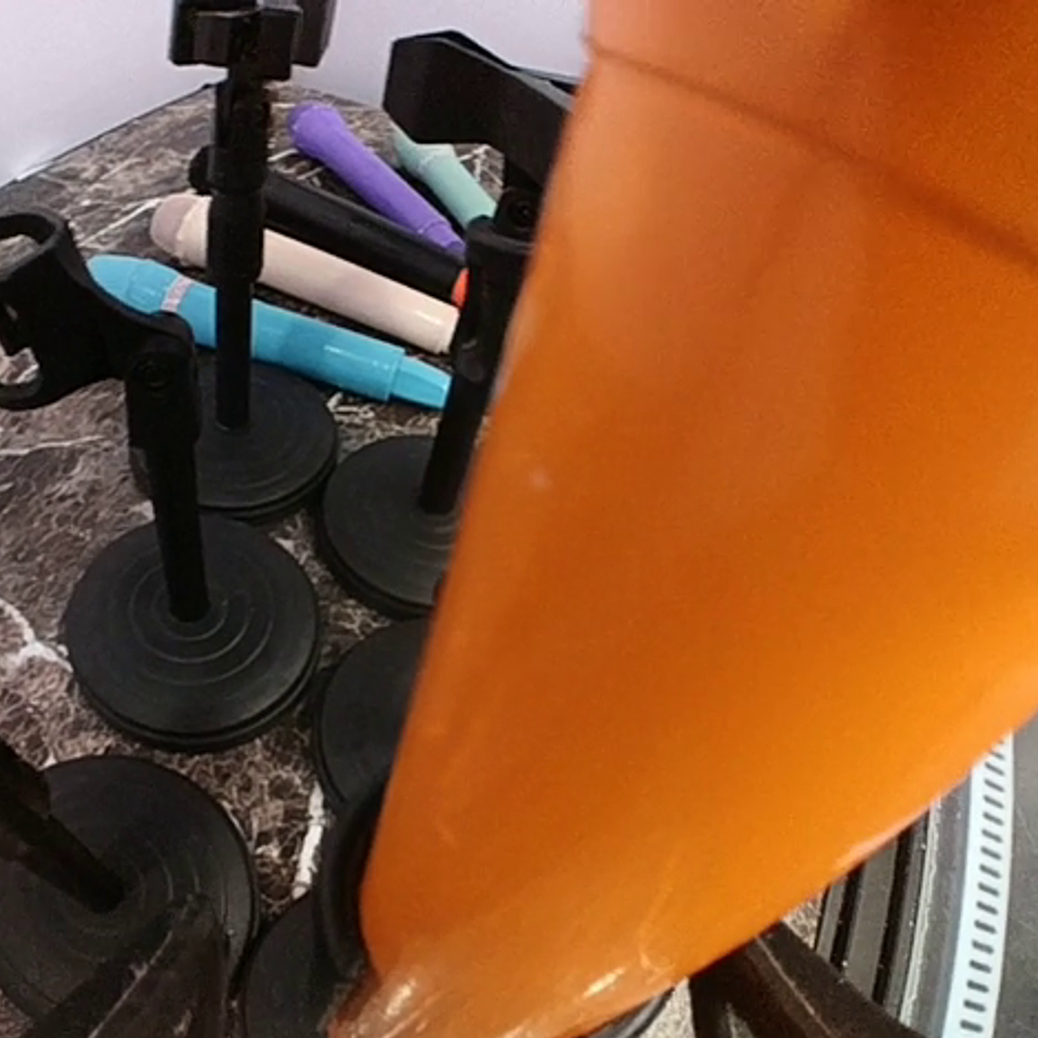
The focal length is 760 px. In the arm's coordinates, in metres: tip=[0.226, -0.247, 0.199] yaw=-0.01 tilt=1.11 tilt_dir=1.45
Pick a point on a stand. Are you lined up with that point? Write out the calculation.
Stand: pixel (191, 618)
Going straight down, the gripper lands at: (346, 1009)
Offset right in the image ≈ -0.072 m
Offset up in the image ≈ 0.144 m
Image right, in the arm's axes = (cos(yaw), sin(yaw)) = (cos(-0.01), sin(-0.01)) = (1.000, -0.010)
Image up, in the arm's axes = (-sin(yaw), cos(yaw)) = (0.010, 1.000)
Move = offset right × image right + offset up × image up = -0.072 × (1.000, -0.010) + 0.144 × (0.010, 1.000) = (-0.071, 0.145) m
Target = tip + move = (0.226, -0.247) + (-0.071, 0.145) = (0.155, -0.102) m
Length of the move = √((-0.071)² + 0.145²) = 0.161 m
Lined up (within 0.02 m)? 0.161 ≥ 0.02, so no
